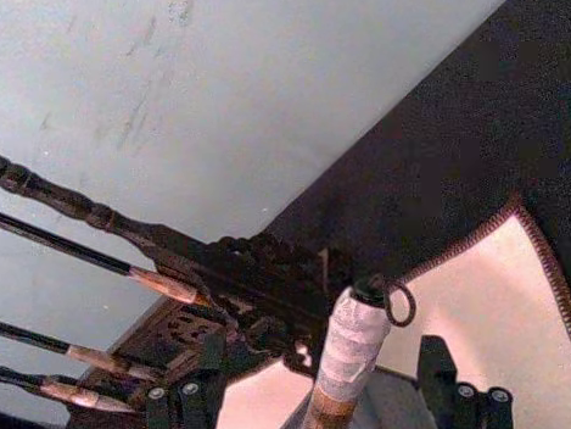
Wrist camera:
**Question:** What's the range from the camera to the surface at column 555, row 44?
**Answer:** 0.249 metres

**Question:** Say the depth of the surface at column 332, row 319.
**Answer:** 0.138 metres

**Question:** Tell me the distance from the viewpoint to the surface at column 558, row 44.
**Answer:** 0.248 metres

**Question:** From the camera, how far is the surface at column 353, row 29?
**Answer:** 0.328 metres

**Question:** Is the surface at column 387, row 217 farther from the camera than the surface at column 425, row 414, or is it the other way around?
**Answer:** the surface at column 387, row 217

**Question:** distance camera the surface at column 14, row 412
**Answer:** 0.958 metres

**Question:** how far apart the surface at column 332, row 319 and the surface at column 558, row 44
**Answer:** 0.211 metres

